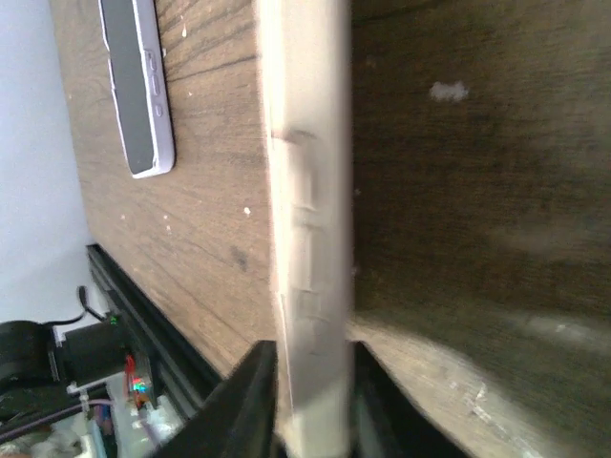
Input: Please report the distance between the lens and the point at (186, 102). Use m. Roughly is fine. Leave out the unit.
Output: 0.20
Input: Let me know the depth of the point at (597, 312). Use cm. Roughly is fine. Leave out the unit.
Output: 7
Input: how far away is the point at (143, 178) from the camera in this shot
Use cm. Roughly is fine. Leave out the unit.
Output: 30
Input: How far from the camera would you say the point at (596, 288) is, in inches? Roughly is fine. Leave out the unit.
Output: 3
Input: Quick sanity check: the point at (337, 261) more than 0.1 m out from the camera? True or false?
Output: False.
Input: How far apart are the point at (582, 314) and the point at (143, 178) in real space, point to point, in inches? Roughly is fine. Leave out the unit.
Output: 12
